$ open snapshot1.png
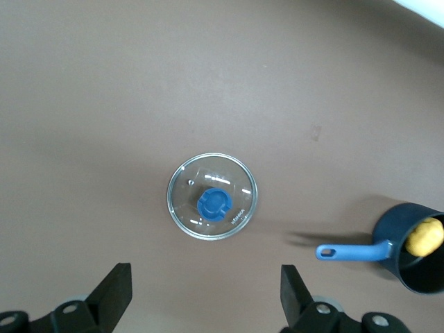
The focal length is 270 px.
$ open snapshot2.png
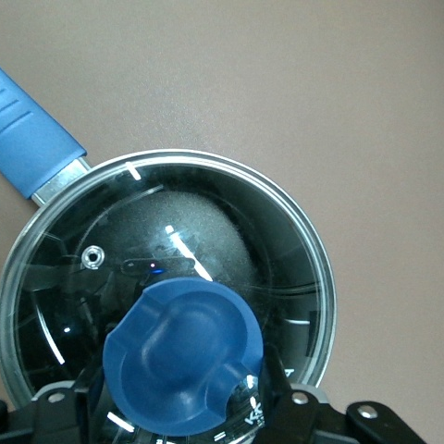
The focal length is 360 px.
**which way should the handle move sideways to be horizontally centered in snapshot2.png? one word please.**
Right.

